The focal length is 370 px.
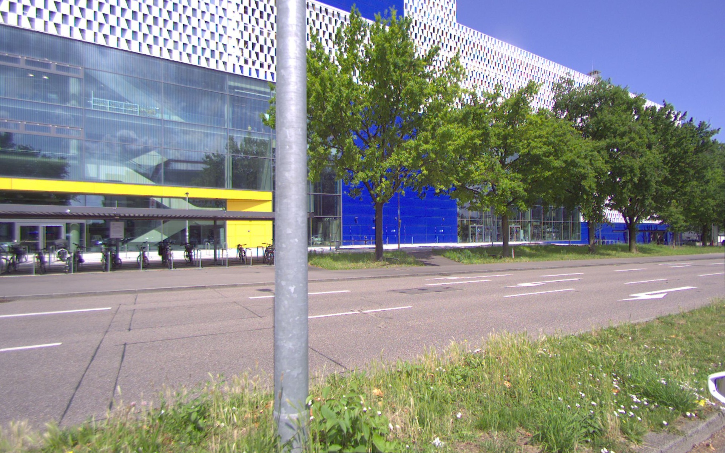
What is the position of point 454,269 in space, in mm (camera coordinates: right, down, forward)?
(4415, 1923, 18370)

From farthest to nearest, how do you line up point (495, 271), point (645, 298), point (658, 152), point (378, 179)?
point (658, 152)
point (378, 179)
point (495, 271)
point (645, 298)

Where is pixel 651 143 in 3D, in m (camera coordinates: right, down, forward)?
(26.84, -7.70, 34.81)

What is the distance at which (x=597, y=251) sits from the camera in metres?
34.5

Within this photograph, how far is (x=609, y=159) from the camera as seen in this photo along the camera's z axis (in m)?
30.1

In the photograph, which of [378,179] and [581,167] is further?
[581,167]

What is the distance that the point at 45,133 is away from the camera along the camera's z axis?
26.4m

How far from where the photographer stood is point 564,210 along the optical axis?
33.5m

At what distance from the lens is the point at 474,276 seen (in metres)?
15.2

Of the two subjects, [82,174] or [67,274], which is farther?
[82,174]

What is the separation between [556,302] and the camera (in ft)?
27.1

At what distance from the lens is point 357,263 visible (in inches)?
800

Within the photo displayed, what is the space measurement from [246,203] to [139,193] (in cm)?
841

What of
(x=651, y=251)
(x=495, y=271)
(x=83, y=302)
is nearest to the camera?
(x=83, y=302)

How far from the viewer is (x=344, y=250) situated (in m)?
26.3

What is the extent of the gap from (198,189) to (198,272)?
18.4 m

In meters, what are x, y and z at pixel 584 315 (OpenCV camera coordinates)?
(4.02, 1.52, 6.82)

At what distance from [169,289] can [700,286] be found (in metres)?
16.1

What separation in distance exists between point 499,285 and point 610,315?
197 inches

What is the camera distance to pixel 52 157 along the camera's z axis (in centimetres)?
2636

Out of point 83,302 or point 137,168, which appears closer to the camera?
point 83,302

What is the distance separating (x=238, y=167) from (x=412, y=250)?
26.9 m

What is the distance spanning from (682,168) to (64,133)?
5151 centimetres
